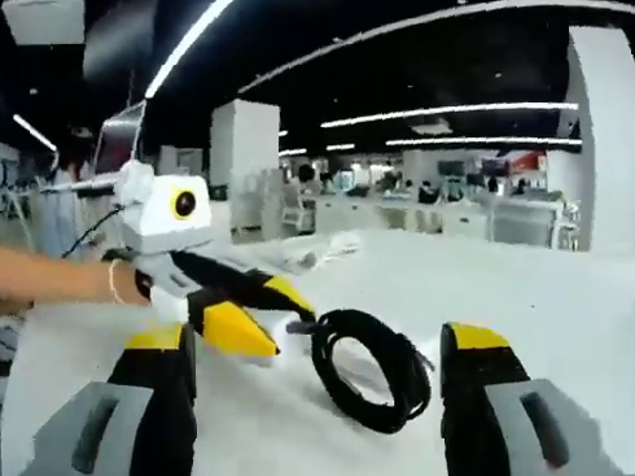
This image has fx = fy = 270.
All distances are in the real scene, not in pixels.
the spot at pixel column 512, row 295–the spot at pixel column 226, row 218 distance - 2.1 m
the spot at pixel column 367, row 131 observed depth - 5.6 m
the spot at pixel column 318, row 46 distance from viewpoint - 2.8 m
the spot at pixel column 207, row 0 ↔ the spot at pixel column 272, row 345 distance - 3.0 m
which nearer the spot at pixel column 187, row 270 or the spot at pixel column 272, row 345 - the spot at pixel column 272, row 345
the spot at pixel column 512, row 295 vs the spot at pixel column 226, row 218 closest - the spot at pixel column 512, row 295
